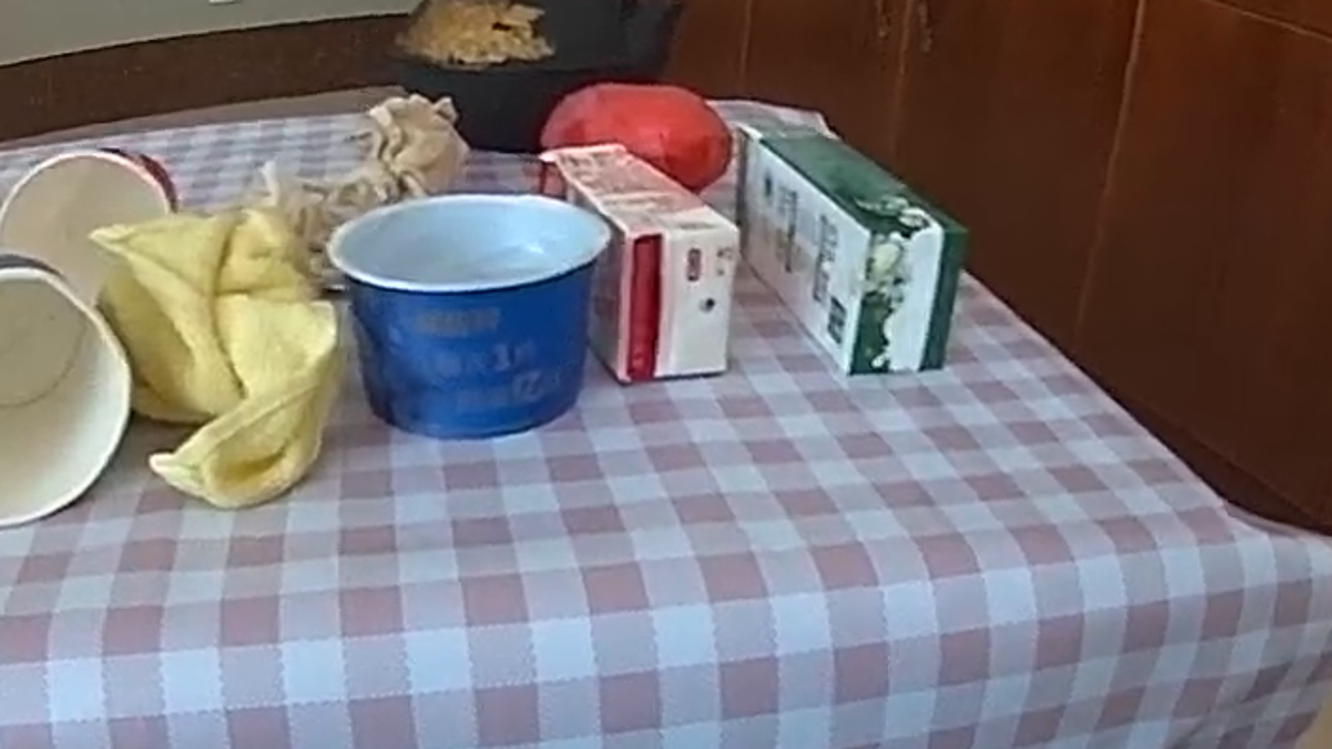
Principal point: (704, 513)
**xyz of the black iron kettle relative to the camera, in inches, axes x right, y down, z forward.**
(-3.5, -9.6, 21.1)

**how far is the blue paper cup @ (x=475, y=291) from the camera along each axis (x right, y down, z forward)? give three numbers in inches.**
(-2.1, -2.6, 11.8)

